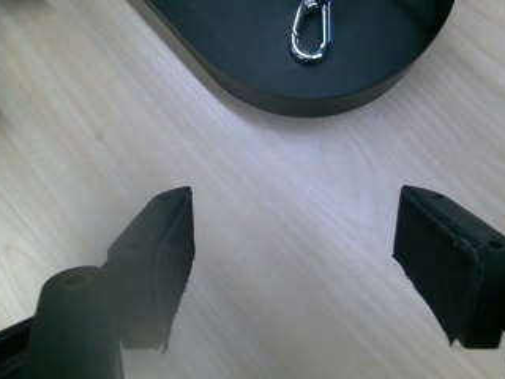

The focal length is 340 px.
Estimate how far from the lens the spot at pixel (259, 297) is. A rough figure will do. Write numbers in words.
nineteen centimetres
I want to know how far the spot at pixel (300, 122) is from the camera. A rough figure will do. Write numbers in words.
twenty centimetres
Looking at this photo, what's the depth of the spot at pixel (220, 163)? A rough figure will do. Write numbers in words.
twenty centimetres
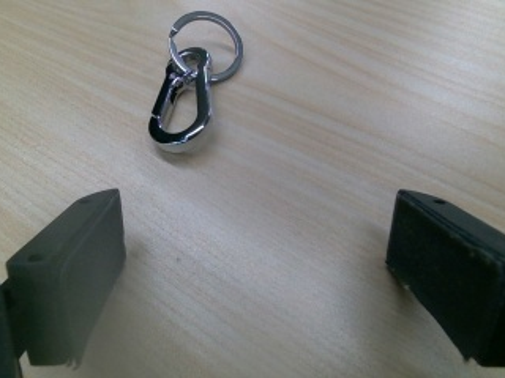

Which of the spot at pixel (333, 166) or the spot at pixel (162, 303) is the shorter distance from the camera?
the spot at pixel (162, 303)
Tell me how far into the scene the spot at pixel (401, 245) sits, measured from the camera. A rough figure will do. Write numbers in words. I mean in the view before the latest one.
ten centimetres
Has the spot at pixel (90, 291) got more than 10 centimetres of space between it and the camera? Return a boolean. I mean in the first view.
false
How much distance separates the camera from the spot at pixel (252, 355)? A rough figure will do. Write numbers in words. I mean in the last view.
nine centimetres
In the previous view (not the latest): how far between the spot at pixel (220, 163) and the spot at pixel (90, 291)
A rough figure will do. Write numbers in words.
fourteen centimetres
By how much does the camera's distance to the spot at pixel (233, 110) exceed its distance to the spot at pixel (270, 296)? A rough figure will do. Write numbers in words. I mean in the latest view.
three centimetres
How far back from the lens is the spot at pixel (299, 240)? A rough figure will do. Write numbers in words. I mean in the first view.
nineteen centimetres
